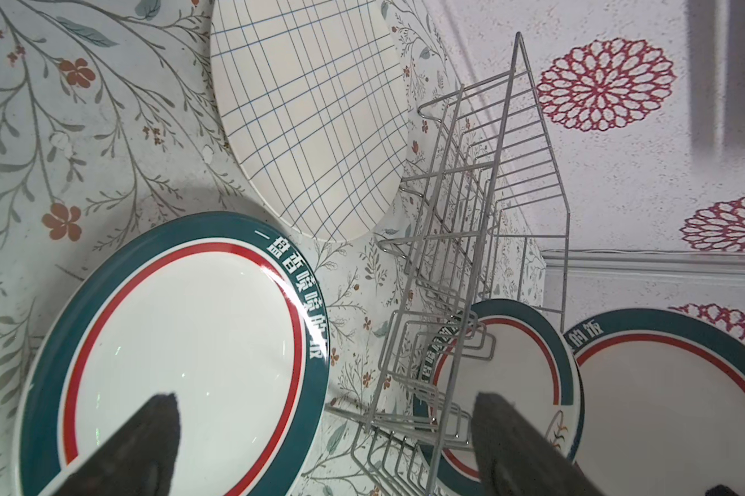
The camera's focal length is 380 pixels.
Is the target, the teal-rimmed plate at pixel (695, 414), left or right of where the fingers are?
right

How far back from the lens is the teal-rimmed plate at pixel (695, 414)?
12.2 inches

